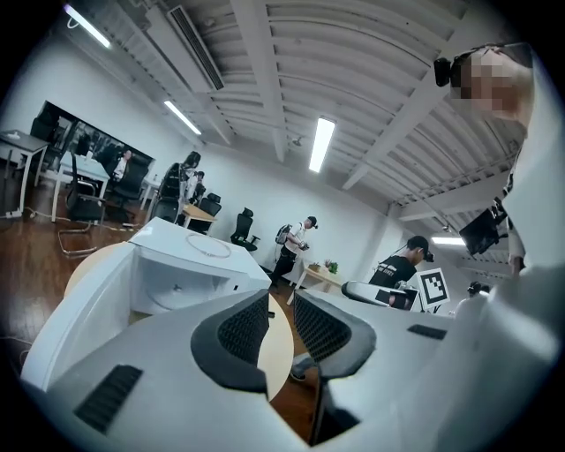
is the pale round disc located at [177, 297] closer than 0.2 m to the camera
No.
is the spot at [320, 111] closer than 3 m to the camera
Yes.
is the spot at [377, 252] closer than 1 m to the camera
No.
